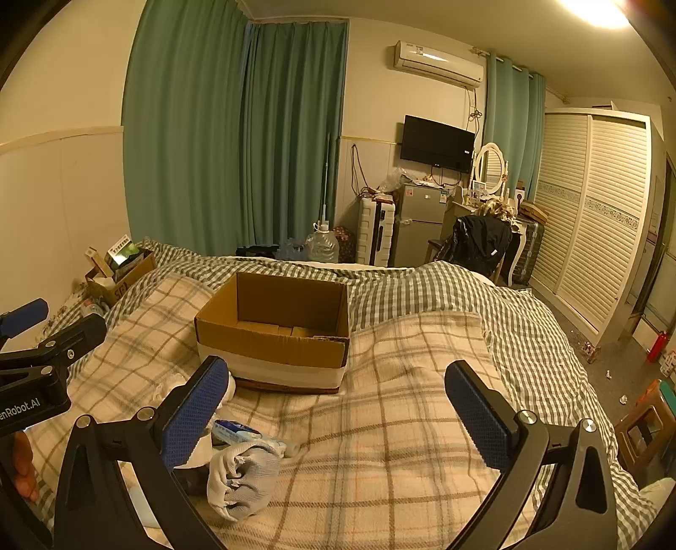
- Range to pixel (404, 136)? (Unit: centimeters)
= 204.7
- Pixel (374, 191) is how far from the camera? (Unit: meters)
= 2.119
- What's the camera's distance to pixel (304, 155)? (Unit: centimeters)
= 222.2
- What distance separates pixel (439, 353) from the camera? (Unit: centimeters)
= 38.8
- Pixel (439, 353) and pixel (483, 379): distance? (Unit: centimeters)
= 8.8
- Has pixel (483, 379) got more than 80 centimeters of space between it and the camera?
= Nope.
